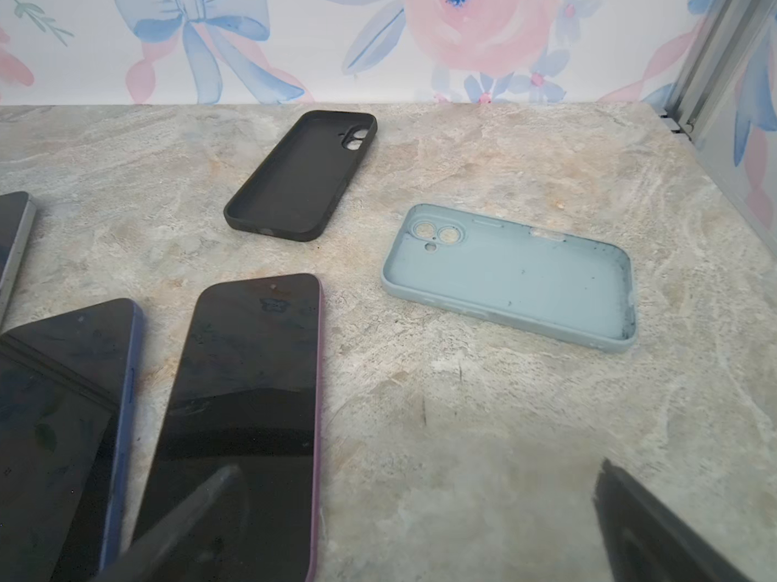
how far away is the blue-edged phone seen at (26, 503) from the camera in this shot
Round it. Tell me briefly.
Roughly 15 cm.

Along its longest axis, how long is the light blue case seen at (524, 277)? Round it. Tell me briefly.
Approximately 15 cm.

